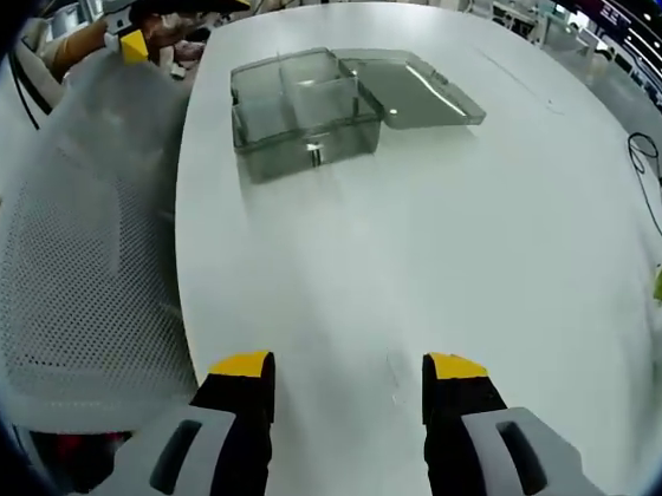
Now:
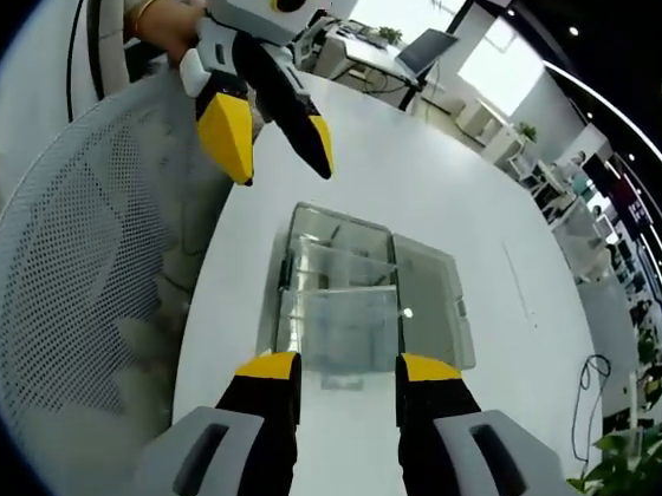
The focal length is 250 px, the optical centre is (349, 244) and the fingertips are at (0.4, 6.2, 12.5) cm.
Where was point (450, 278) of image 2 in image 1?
[415, 64]
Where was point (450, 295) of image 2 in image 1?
[423, 74]
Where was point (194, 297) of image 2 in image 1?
[176, 209]
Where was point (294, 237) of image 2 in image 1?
[240, 100]
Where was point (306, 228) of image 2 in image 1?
[248, 85]
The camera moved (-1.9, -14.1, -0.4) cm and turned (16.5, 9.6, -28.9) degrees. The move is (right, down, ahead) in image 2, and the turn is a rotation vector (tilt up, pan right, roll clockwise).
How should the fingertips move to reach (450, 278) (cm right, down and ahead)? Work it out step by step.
In image 1: (415, 64)
Lens distortion: too large to triangulate
Depth by eye ≈ 32.2 cm
Right of the camera ≈ 14.0 cm
Down from the camera ≈ 4.7 cm
Offset = (right, down, depth) - fingertips = (14.0, 4.7, 32.2) - (0.4, 6.2, 12.5) = (13.6, -1.5, 19.7) cm
Would closing now pinch that exact spot? no
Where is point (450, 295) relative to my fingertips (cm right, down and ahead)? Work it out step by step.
In image 1: (423, 74)
Lens distortion: too large to triangulate
Depth by eye ≈ 30.5 cm
Right of the camera ≈ 13.3 cm
Down from the camera ≈ 6.8 cm
Offset = (right, down, depth) - fingertips = (13.3, 6.8, 30.5) - (0.4, 6.2, 12.5) = (12.9, 0.6, 18.0) cm
Would closing now pinch that exact spot? no
